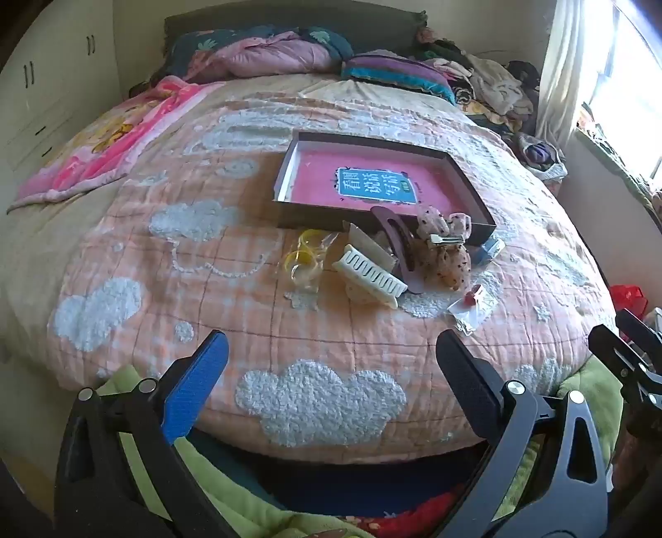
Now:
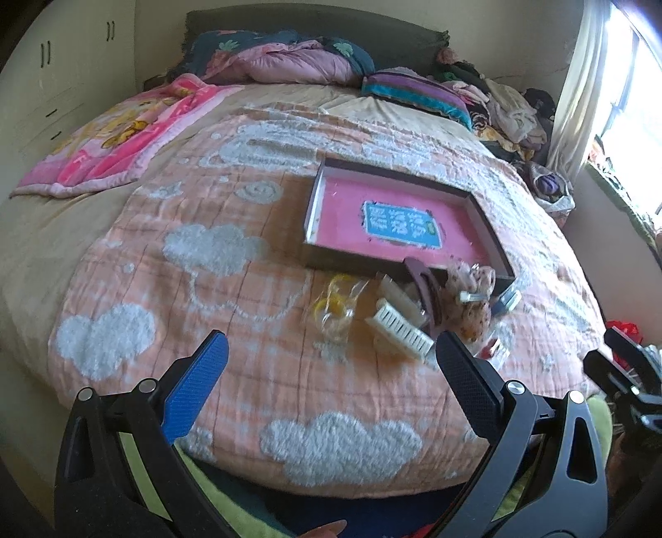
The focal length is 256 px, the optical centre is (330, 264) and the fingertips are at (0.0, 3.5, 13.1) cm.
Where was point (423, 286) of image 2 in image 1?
[392, 232]
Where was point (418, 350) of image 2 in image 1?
[390, 292]
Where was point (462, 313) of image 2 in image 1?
[436, 258]
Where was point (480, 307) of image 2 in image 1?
[456, 251]
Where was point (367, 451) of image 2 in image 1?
[345, 404]
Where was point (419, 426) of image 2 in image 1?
[400, 376]
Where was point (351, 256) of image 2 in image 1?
[318, 209]
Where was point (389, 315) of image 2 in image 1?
[357, 259]
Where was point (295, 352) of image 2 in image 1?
[267, 303]
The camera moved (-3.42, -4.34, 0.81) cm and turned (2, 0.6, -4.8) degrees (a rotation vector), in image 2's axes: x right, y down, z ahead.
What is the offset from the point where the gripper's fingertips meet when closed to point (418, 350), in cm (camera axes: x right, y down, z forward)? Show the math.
Match in image 1: (390, 292)
Lens distortion: too large to triangulate
Estimated depth ~ 22.8 cm
Right of the camera ~ 8.6 cm
Down from the camera ~ 8.4 cm
From the fingertips = (right, down, depth) - fingertips = (8.6, 8.4, 22.8) - (0.0, 3.5, 13.1) = (8.6, 4.9, 9.7) cm
Would the fingertips close on that exact spot? no
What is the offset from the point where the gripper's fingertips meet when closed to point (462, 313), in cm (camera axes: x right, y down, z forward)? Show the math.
Match in image 1: (436, 258)
Lens distortion: too large to triangulate
Estimated depth ~ 25.4 cm
Right of the camera ~ 14.7 cm
Down from the camera ~ 5.6 cm
From the fingertips = (right, down, depth) - fingertips = (14.7, 5.6, 25.4) - (0.0, 3.5, 13.1) = (14.7, 2.1, 12.3) cm
Would the fingertips close on that exact spot? no
